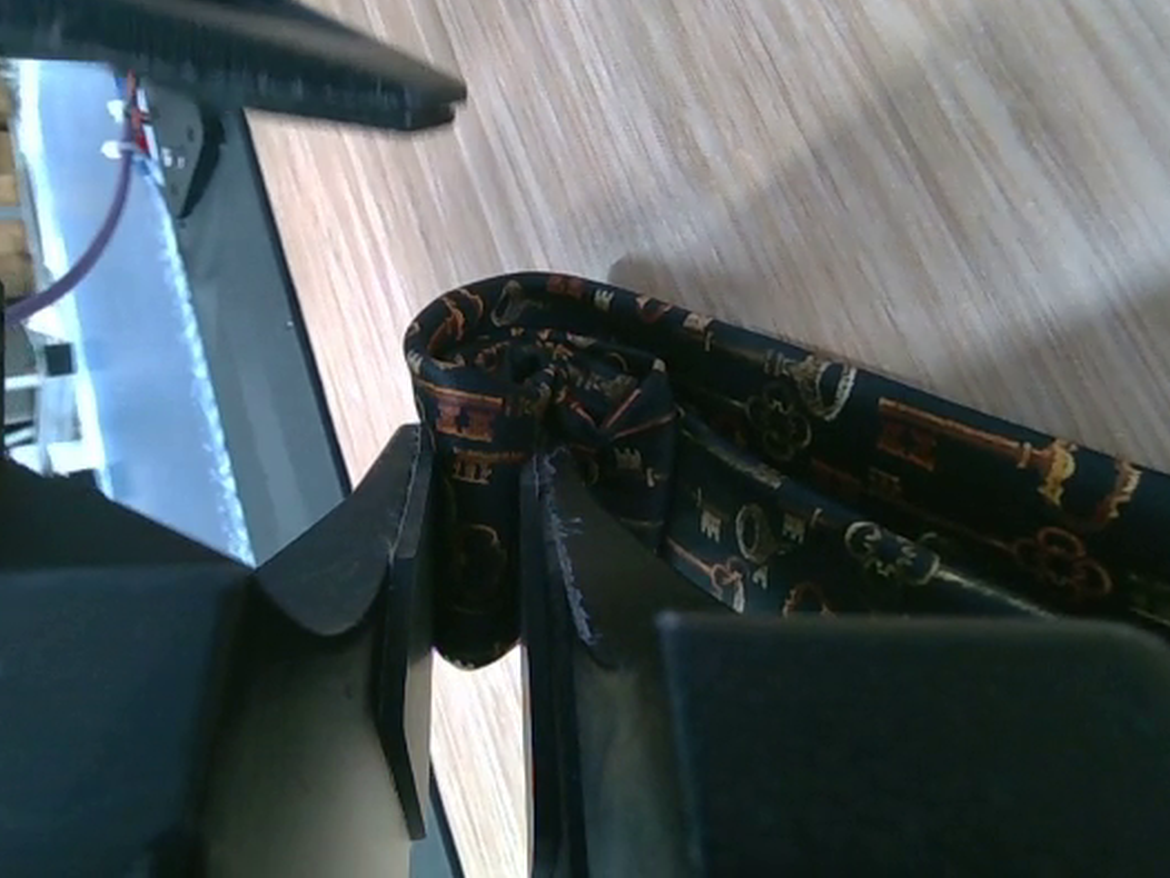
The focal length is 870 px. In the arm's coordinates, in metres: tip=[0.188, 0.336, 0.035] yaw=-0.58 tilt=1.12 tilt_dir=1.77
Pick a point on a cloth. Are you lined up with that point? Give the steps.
Cloth: pixel (795, 479)
Going straight down, the gripper lands at: (605, 424)
Error right in the picture ≈ 0.047 m
Error up in the picture ≈ 0.005 m (measured in the arm's xy plane; from this camera angle, the point appears below the landing spot)
Picture right, in the arm's axes = (cos(yaw), sin(yaw)) = (cos(-0.58), sin(-0.58)) = (0.836, -0.548)
Picture up, in the arm's axes = (-sin(yaw), cos(yaw)) = (0.548, 0.836)
Move = error right × picture right + error up × picture up = 0.047 × (0.836, -0.548) + 0.005 × (0.548, 0.836) = (0.042, -0.022) m
Target = tip + move = (0.188, 0.336) + (0.042, -0.022) = (0.230, 0.314) m
Distance to move = √(0.042² + (-0.022)²) = 0.047 m
Lined up (within 0.02 m)? 0.047 ≥ 0.02, so no
